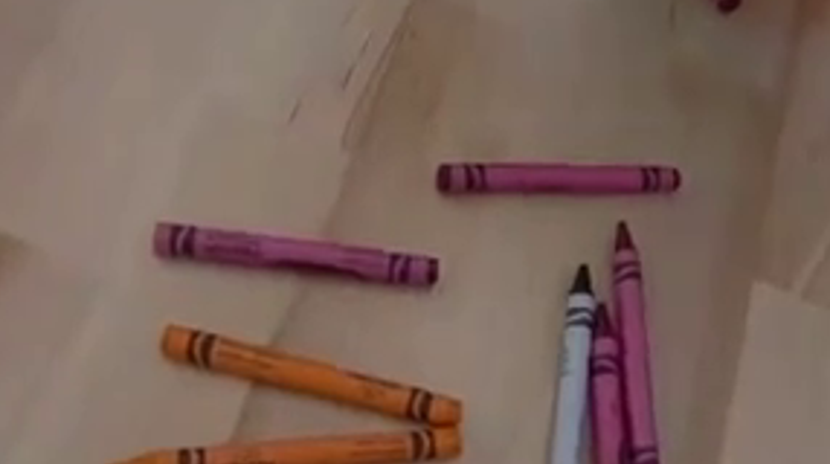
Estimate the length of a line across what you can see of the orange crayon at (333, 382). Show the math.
Physical size: about 8.2 cm
Endpoints: (164, 340), (460, 414)
Size in the image = sqrt((460 - 164)^2 + (414 - 340)^2) = 305 px
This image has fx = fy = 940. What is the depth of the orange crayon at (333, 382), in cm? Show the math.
Distance = focal length * physical size / size in the image = 940 * 8.2 / 305 = 25.3 cm
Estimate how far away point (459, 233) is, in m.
0.293
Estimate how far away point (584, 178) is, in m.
0.307
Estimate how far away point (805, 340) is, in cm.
31.8
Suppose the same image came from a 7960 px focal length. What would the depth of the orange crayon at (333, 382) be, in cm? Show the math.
Distance = focal length * physical size / size in the image = 7960 * 8.2 / 305 = 214.0 cm
